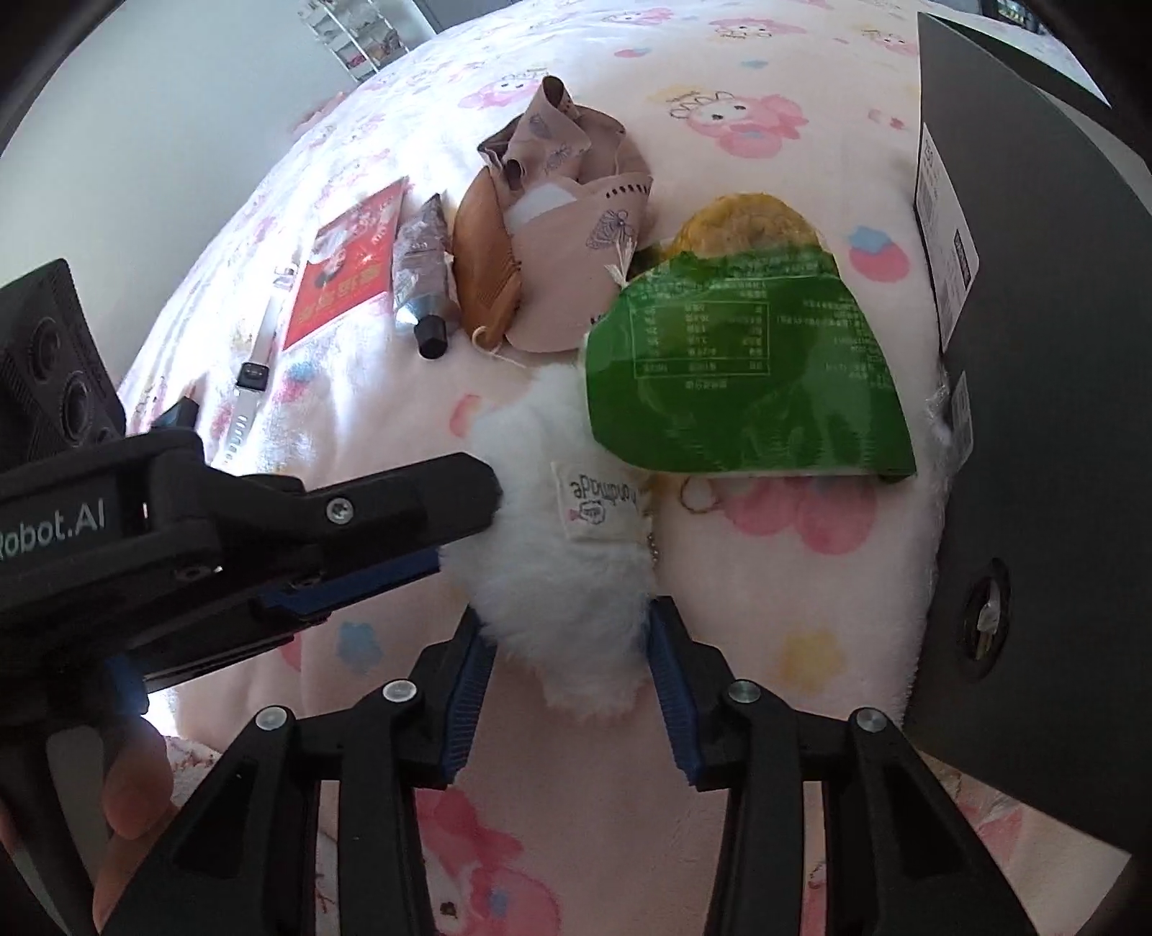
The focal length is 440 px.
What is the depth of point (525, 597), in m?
0.103
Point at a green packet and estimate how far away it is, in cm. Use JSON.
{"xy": [741, 362], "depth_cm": 10.6}
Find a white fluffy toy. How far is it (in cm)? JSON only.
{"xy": [558, 579], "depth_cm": 10.4}
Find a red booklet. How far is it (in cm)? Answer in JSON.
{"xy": [350, 261], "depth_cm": 23.6}
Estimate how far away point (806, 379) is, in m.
0.103
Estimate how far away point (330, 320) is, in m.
0.218
